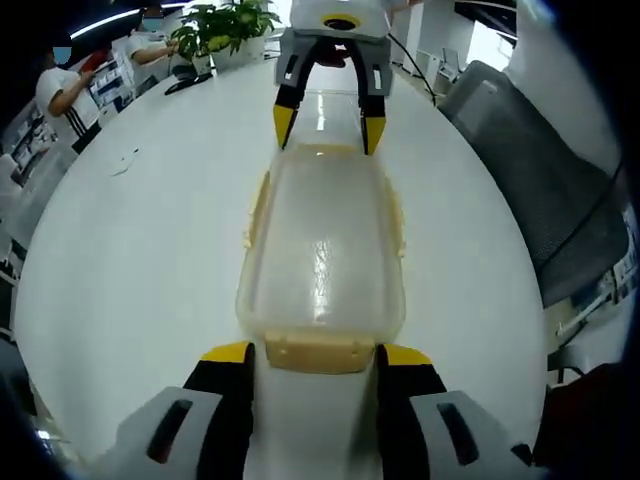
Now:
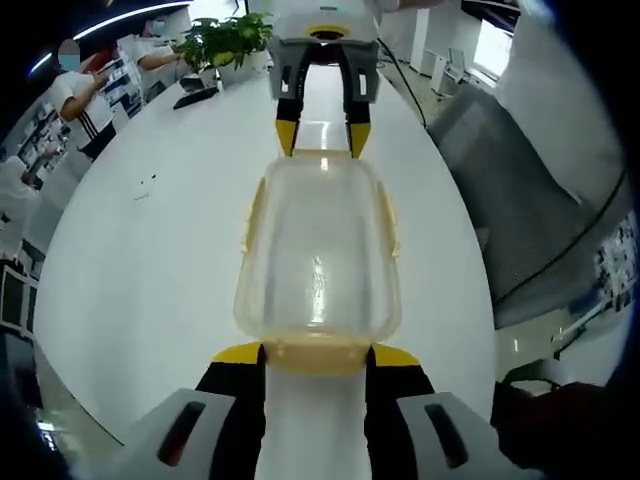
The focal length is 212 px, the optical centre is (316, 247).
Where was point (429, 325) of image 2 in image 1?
[484, 307]
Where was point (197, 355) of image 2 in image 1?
[164, 365]
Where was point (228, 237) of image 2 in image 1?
[214, 201]
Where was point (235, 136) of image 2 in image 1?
[229, 107]
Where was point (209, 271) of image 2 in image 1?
[185, 245]
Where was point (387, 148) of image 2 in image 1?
[401, 118]
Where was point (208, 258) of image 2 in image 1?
[185, 228]
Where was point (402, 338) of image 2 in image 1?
[458, 327]
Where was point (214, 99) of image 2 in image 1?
[208, 83]
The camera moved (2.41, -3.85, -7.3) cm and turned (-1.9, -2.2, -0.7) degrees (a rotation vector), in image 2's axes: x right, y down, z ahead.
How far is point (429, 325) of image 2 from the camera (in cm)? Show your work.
Match in image 1: (484, 307)
Lens distortion: too large to triangulate
Estimated depth ≈ 20.7 cm
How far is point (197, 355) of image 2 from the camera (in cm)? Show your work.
Match in image 1: (164, 365)
Lens distortion: too large to triangulate
Estimated depth ≈ 19.1 cm
